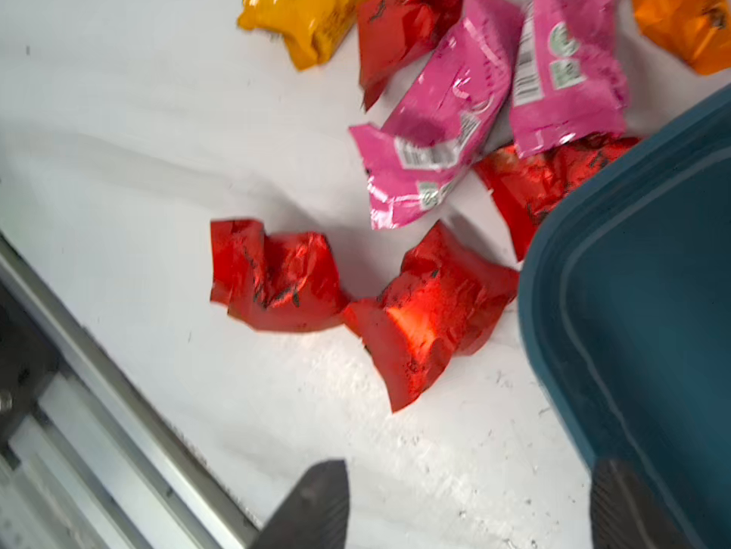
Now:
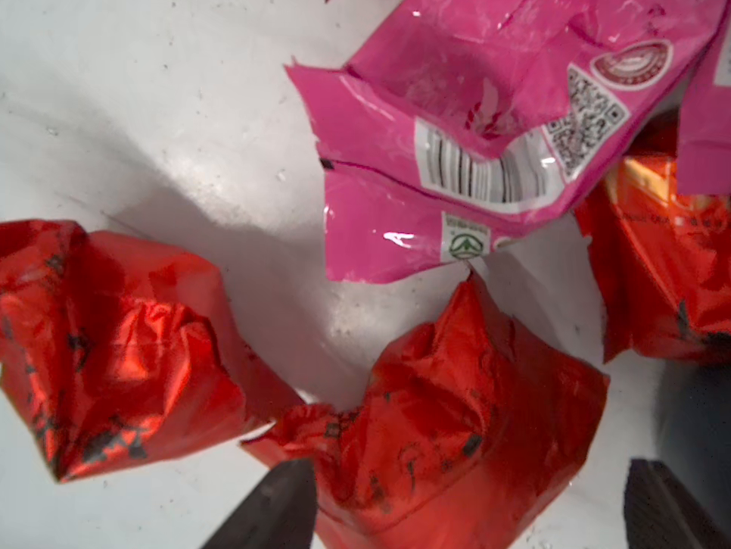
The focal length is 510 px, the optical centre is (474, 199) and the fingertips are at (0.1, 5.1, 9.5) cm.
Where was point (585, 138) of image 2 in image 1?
[465, 136]
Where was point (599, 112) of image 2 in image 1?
[469, 125]
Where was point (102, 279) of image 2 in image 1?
[276, 245]
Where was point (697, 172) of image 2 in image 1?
[524, 145]
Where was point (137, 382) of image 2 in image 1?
[292, 280]
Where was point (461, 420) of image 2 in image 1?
[431, 267]
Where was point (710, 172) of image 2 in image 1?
[529, 143]
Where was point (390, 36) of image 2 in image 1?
[393, 119]
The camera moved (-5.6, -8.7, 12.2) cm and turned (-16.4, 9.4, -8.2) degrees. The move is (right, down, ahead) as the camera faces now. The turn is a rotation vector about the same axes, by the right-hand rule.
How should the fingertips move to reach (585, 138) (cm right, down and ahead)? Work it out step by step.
Match in image 1: (465, 136)
Lens distortion: small
Corrected for the turn = (465, 136) rotated by (16.4, -9.4, 8.2) degrees = (397, -31)
Shift in x = 397 - 585 = -188 px
Pixels from centre = 397 - 474 = -77 px
Depth = (focal length * move right - pixels from centre * move ahead) / shift = (510 * (-5.6) - (-77) * 12.2) / (-188) = (-2856 - (-939.4)) / (-188) = -1916.6 / (-188) = 10.2 cm
Right of the camera = (x - centre x) * depth / focal length = (585 - 474) * 10.2 / 510 = 2.2 cm
Down from the camera = (y - centre y) * depth / focal length = (138 - 199) * 10.2 / 510 = -1.2 cm
Offset = (right, down, depth) - fingertips = (2.2, -1.2, 10.2) - (0.1, 5.1, 9.5) = (2.1, -6.3, 0.7) cm
Between the fingers? no
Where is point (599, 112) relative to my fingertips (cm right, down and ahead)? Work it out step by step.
Match in image 1: (469, 125)
Lens distortion: small
Corrected for the turn = (469, 125) rotated by (16.4, -9.4, 8.2) degrees = (403, -44)
Shift in x = 403 - 599 = -196 px
Pixels from centre = 403 - 474 = -71 px
Depth = (focal length * move right - pixels from centre * move ahead) / shift = (510 * (-5.6) - (-71) * 12.2) / (-196) = (-2856 - (-866.2)) / (-196) = -1989.8 / (-196) = 10.2 cm
Right of the camera = (x - centre x) * depth / focal length = (599 - 474) * 10.2 / 510 = 2.5 cm
Down from the camera = (y - centre y) * depth / focal length = (112 - 199) * 10.2 / 510 = -1.7 cm
Offset = (right, down, depth) - fingertips = (2.5, -1.7, 10.2) - (0.1, 5.1, 9.5) = (2.4, -6.8, 0.7) cm
Between the fingers? no
